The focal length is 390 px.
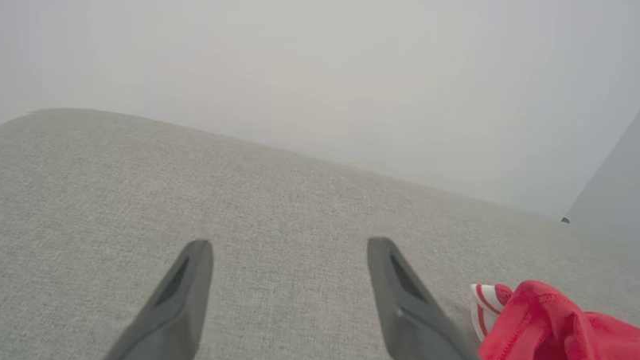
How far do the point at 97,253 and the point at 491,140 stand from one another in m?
0.66

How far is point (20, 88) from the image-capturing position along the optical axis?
666 mm

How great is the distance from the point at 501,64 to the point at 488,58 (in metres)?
0.03

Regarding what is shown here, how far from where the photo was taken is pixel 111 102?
2.210ft

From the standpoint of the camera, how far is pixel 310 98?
67.3 centimetres

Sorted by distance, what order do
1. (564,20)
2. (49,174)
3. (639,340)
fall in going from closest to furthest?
(639,340)
(49,174)
(564,20)

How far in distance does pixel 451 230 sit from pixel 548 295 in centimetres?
14.7

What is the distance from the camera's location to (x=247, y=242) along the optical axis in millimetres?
294

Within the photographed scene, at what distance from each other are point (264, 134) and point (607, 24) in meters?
0.57

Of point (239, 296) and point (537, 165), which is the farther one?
point (537, 165)

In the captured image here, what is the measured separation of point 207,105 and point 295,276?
0.48 meters

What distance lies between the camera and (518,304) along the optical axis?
0.763ft

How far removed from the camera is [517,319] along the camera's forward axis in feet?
0.74

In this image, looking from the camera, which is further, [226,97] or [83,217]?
[226,97]

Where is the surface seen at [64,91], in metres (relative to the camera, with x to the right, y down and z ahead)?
(-0.457, -0.159, 0.668)

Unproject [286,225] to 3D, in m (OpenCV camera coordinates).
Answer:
(-0.029, 0.037, 0.324)

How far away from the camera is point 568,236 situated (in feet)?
1.34

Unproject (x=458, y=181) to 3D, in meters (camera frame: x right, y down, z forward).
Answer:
(0.261, 0.003, 0.763)

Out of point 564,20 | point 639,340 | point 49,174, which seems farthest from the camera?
point 564,20

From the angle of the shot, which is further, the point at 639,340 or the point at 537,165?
the point at 537,165

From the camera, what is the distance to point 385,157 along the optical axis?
73.5 cm

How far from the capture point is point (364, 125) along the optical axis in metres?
0.70

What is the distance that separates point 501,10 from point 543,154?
0.28m
